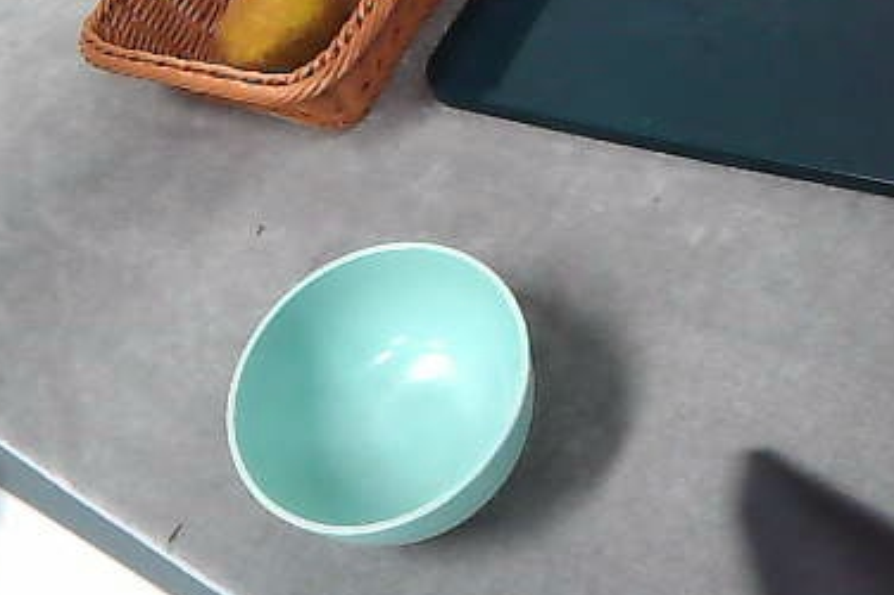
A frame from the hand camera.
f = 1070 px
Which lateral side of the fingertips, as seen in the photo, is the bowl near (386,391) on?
right

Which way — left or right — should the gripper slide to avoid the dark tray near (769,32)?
left

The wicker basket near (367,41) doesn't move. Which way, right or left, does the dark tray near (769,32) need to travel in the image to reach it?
left

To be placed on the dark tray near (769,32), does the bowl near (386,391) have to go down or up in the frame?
up

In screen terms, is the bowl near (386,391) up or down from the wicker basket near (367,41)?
down

